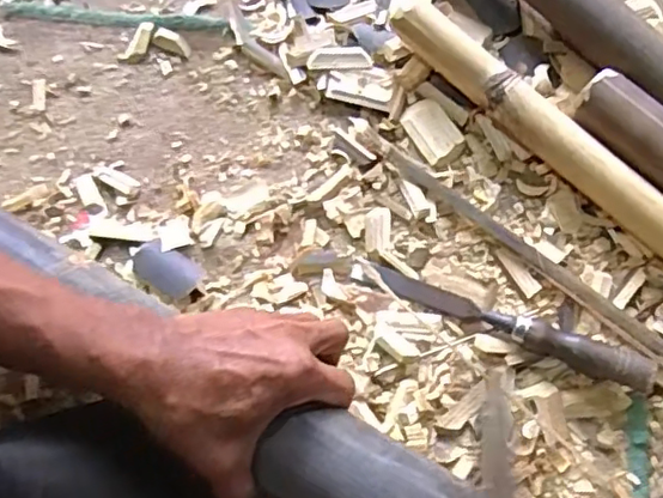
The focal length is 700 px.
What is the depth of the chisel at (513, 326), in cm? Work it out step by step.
Edges: (353, 277), (657, 380)
Real size ~ 25.1 cm
Size in pixels = sqrt((657 - 353)**2 + (380 - 277)**2) = 321 px
Depth = focal length * real size / size in pixels = 700 * 25.1 / 321 = 54.7 cm
